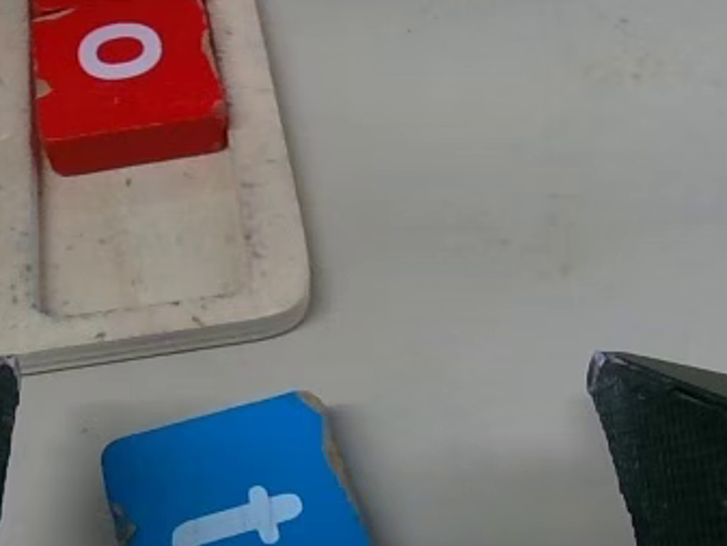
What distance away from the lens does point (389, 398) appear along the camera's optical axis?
0.125 metres

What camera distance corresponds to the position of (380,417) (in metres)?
0.124

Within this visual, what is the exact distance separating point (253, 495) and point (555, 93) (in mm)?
92

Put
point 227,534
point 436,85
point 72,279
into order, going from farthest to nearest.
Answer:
point 436,85, point 72,279, point 227,534

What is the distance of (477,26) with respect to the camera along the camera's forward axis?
6.55 inches

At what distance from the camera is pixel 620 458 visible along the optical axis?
0.101 m

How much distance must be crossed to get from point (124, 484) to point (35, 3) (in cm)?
9.3

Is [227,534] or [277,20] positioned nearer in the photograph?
[227,534]

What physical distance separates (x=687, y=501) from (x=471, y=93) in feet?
0.293

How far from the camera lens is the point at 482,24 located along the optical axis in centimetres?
16.7

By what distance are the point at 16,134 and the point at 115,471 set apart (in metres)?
0.067

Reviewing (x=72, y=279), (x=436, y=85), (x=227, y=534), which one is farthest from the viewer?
(x=436, y=85)

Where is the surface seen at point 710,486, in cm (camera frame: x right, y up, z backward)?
(3.2, -2.0, -8.4)

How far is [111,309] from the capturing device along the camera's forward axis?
0.127 m

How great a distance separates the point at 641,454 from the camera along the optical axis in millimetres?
96

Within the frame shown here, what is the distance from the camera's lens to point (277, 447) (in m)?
0.111

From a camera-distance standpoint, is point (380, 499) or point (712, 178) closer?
point (380, 499)

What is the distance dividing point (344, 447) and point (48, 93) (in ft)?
0.249

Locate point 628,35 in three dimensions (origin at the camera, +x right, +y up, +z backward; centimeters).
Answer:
(4.8, 4.4, -16.8)

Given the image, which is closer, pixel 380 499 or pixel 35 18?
pixel 380 499

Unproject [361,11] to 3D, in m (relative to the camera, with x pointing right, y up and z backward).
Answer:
(-0.001, 0.050, -0.167)

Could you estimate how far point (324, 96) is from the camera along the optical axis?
155 millimetres

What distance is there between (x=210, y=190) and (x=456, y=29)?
0.192ft
